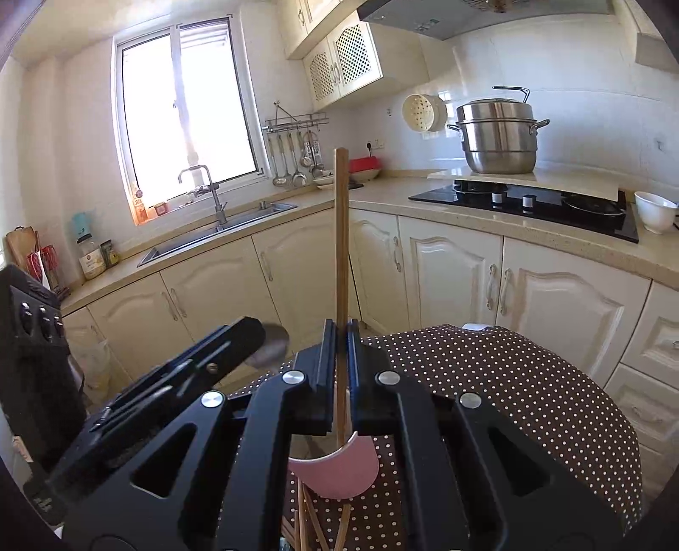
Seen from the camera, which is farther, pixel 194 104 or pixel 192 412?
pixel 194 104

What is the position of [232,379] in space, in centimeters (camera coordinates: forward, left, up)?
(116.2, 56.0, -60.6)

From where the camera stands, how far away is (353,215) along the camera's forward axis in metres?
1.157

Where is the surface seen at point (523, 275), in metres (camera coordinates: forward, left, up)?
(0.530, -0.446, -0.035)

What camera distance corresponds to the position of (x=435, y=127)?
3.892ft

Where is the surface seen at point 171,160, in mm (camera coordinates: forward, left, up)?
(1299, 1068, 632)

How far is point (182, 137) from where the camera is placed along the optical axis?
1.294 metres

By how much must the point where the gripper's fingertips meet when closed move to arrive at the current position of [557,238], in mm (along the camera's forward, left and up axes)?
(284, -457, 85)

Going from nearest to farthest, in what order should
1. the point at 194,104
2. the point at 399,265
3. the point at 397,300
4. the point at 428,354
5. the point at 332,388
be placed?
the point at 332,388
the point at 428,354
the point at 399,265
the point at 397,300
the point at 194,104

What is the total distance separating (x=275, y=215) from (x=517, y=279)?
0.976m

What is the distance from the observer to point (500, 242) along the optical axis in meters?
0.565

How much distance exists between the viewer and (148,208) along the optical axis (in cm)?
125.3

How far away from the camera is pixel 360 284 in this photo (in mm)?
1335

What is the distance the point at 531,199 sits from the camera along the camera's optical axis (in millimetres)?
533

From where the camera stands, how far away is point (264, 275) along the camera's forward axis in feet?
3.679

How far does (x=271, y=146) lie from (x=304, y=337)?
3.858 feet

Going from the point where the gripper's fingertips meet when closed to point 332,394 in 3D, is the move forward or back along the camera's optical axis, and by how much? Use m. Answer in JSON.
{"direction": "back", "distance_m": 0.053}

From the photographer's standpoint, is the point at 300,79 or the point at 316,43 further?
the point at 300,79

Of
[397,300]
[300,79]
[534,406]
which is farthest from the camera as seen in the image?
[300,79]

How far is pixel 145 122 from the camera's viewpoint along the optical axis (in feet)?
3.723

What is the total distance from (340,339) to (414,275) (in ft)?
2.819

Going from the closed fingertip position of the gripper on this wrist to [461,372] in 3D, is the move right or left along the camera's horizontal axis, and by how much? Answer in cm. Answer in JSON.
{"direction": "right", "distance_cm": 15.7}

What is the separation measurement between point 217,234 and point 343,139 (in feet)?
3.807

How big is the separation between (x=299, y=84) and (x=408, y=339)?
1766 mm

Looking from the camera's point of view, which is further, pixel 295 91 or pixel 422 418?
pixel 295 91

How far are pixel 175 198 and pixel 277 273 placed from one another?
873 mm

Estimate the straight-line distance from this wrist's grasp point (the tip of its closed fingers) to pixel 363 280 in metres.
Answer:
1.178
